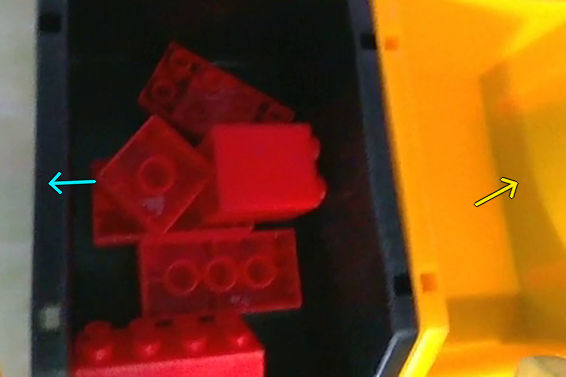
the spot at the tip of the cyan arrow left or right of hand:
left
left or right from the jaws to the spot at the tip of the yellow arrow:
right
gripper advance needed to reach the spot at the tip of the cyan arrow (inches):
3.0
